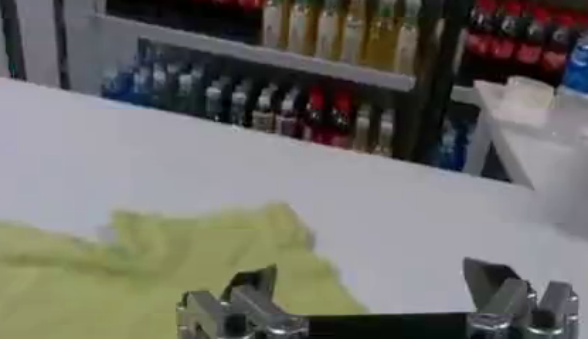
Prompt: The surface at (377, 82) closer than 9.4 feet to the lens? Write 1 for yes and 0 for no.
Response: 1

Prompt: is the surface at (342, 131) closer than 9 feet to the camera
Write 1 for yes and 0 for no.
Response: 1

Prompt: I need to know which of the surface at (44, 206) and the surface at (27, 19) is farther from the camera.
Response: That would be the surface at (27, 19).

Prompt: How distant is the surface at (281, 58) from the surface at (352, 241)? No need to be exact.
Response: Just about 3 feet.

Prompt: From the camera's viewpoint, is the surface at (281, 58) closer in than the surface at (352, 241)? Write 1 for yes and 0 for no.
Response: 0

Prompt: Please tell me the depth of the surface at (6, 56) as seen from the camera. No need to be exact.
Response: The surface at (6, 56) sits about 7 feet away.

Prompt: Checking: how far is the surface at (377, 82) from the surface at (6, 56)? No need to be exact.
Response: Approximately 5 feet.

